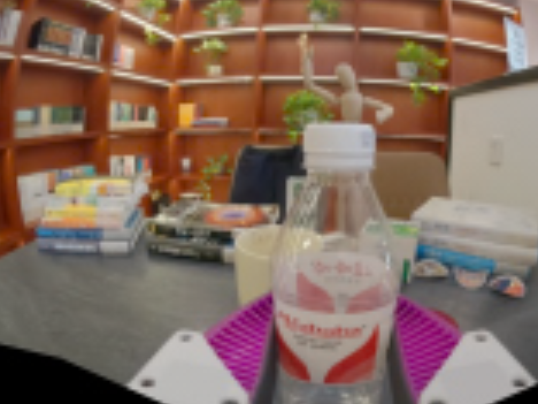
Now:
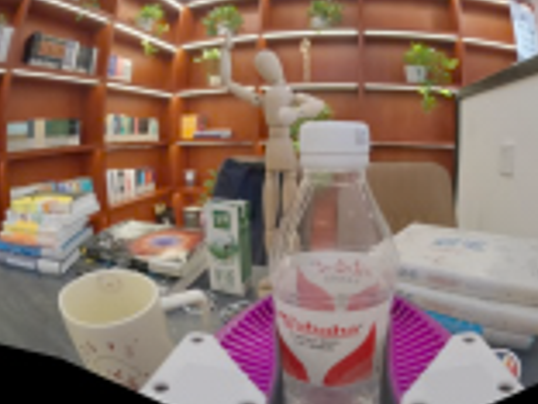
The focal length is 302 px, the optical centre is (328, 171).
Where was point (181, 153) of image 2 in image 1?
[177, 141]
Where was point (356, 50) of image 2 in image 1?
[351, 45]
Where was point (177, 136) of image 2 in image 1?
[175, 124]
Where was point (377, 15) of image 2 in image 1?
[372, 13]
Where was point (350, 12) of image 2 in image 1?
[346, 9]
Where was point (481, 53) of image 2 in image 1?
[468, 52]
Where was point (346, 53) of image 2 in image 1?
[341, 48]
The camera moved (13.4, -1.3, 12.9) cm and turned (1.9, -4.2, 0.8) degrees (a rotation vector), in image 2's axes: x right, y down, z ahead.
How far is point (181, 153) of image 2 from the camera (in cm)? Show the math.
In image 1: (177, 141)
Lens distortion: too large to triangulate
Depth ≈ 245.1 cm
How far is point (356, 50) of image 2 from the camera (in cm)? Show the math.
In image 1: (351, 45)
Lens distortion: too large to triangulate
Depth ≈ 228.5 cm
